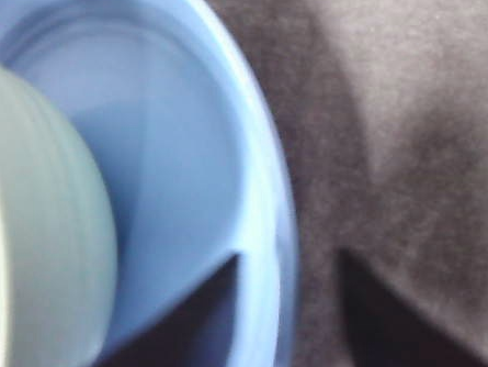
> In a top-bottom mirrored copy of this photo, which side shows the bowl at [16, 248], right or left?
left
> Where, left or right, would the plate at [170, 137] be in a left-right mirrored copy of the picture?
right
